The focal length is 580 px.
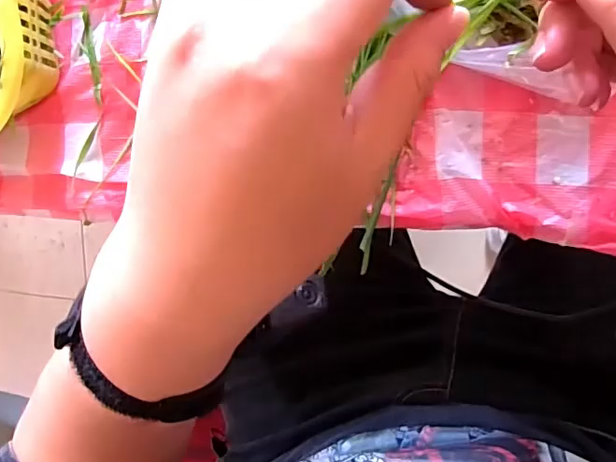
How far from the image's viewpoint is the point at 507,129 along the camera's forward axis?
290mm

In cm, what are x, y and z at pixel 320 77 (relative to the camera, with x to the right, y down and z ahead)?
(0.3, -3.8, 14.0)

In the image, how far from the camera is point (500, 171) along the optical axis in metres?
0.295

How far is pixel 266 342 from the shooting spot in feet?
1.605

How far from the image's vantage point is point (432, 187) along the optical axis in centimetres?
30.0

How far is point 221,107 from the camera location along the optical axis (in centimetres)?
14.1

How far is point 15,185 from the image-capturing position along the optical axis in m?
0.362

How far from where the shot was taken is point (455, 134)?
293 millimetres

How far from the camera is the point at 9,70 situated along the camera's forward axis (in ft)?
0.844

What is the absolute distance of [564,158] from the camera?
28.5 centimetres
